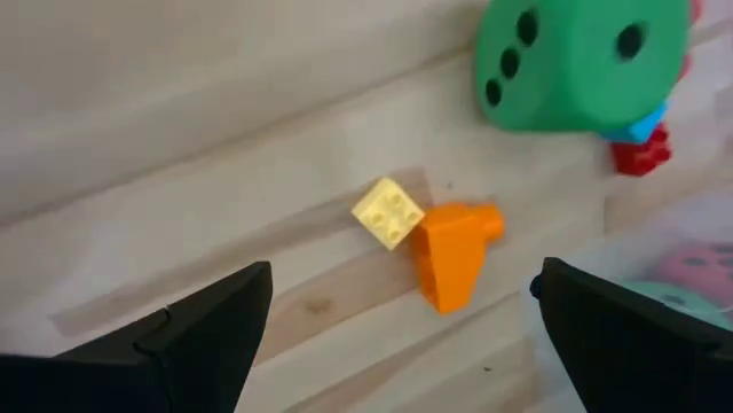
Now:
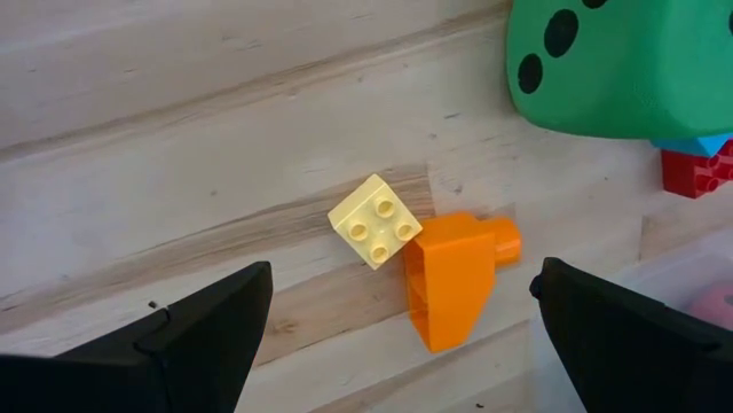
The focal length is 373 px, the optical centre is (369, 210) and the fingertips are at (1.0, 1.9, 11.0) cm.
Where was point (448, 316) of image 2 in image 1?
[451, 285]
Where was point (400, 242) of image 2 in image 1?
[409, 226]
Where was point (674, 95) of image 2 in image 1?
[586, 101]
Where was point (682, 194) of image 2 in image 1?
[630, 176]
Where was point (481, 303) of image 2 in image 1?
[476, 271]
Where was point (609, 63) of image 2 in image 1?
[542, 82]
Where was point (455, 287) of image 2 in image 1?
[454, 258]
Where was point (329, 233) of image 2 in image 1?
[355, 225]
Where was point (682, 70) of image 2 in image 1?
[588, 84]
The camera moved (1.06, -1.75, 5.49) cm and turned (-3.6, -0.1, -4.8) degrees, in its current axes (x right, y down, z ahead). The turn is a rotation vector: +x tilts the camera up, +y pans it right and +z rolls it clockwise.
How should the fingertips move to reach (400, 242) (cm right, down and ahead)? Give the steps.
Same point in image 1: (409, 226)
Lens distortion: small
With the camera's turn undone = (409, 226) rotated by (3.6, 0.1, 4.8) degrees = (409, 206)
Disparity in y = 206 - 242 = -36 px
Pixels from centre = 206 - 210 = -4 px
Depth = (focal length * move down - pixels from centre * move ahead) / disparity = (373 * (-1.75) - (-4) * 5.49) / (-36) = (-652.75 - (-21.96)) / (-36) = -630.79 / (-36) = 17.5 cm
Right of the camera = (x - centre x) * depth / focal length = (400 - 369) * 17.5 / 373 = 1.5 cm
Down from the camera = (y - centre y) * depth / focal length = (242 - 210) * 17.5 / 373 = 1.5 cm
Offset = (right, down, depth) - fingertips = (1.5, 1.5, 17.5) - (1.0, 1.9, 11.0) = (0.5, -0.4, 6.5) cm
Would closing now pinch that exact spot? no
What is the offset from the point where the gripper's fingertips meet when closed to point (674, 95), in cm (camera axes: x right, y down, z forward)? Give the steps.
Same point in image 1: (586, 101)
Lens distortion: small
With the camera's turn undone = (586, 101) rotated by (3.6, 0.1, 4.8) degrees = (601, 94)
Disparity in x = 601 - 674 = -73 px
Pixels from centre = 601 - 369 = 232 px
Depth = (focal length * move right - pixels from centre * move ahead) / disparity = (373 * 1.06 - 232 * 5.49) / (-73) = (395.38 - 1273.68) / (-73) = -878.3 / (-73) = 12.0 cm
Right of the camera = (x - centre x) * depth / focal length = (674 - 369) * 12.0 / 373 = 9.8 cm
Down from the camera = (y - centre y) * depth / focal length = (95 - 210) * 12.0 / 373 = -3.7 cm
Offset = (right, down, depth) - fingertips = (9.8, -3.7, 12.0) - (1.0, 1.9, 11.0) = (8.8, -5.6, 1.0) cm
Would closing now pinch that exact spot? no
